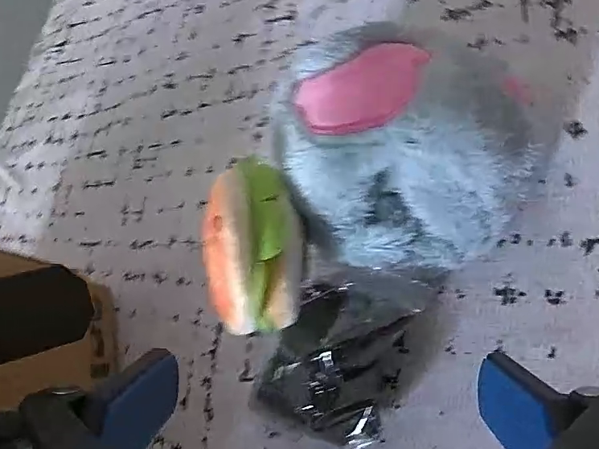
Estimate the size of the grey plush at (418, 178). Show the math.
True span ~ 8.8 cm
Edge pixels: (358, 27), (453, 267)
Span in pixels = sqrt((453 - 358)**2 + (267 - 27)**2) = 258 px
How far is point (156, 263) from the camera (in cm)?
33.0
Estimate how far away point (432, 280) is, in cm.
21.8
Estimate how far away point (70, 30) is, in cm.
51.9
